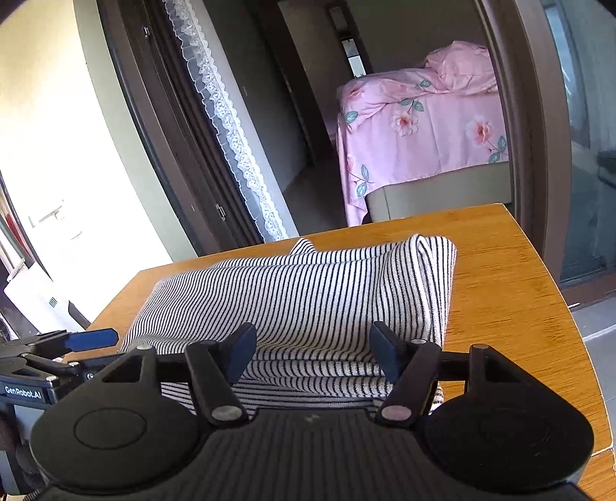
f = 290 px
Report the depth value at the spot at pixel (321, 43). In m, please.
The camera is 3.089m from the spot at pixel (321, 43).
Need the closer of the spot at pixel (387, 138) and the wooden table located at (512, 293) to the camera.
The closer one is the wooden table located at (512, 293).
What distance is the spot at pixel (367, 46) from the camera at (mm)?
It's 2351mm away.
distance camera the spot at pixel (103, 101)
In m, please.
Its depth is about 0.421m.
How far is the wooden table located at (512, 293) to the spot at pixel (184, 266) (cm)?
That's roughly 43.8cm.
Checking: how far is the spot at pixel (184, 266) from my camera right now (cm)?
About 43.3cm from the camera.
